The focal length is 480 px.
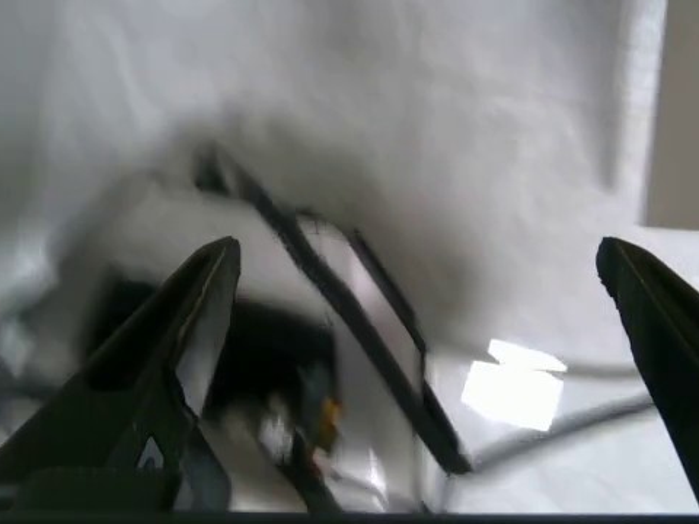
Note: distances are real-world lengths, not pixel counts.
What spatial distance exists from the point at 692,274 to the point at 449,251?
33.8 cm

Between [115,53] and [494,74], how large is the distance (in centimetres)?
58.1

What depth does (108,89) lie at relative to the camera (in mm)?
779

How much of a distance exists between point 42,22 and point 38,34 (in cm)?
1.9

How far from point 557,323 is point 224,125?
1.897 ft

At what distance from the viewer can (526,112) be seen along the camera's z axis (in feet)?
2.169

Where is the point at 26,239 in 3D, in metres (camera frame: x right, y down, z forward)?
(-0.531, -0.038, 0.829)

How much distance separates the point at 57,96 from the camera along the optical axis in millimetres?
794

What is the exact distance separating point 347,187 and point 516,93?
27.6 cm

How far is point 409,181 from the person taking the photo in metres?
0.698

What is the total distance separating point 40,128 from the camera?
80.0 centimetres

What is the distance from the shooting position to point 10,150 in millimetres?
770

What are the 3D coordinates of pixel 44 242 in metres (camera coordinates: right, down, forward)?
(-0.504, -0.033, 0.830)

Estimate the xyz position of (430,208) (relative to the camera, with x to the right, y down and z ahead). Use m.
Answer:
(0.119, -0.078, 0.696)

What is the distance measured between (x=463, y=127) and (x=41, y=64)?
2.153 feet

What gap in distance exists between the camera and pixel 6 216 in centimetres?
79.7

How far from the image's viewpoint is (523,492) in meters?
0.704

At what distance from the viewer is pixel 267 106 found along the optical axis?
73.2 cm
